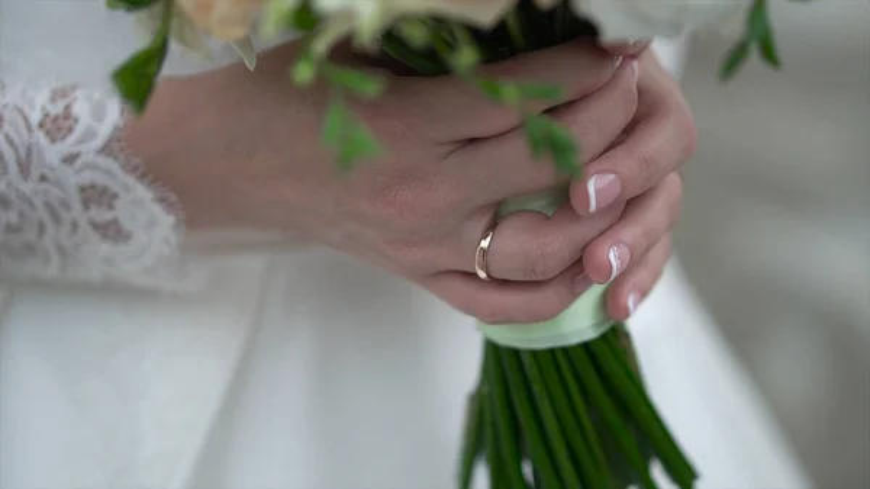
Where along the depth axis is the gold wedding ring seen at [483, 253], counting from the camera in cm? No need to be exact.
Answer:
44 cm
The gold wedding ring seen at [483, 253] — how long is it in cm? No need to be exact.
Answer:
2 cm
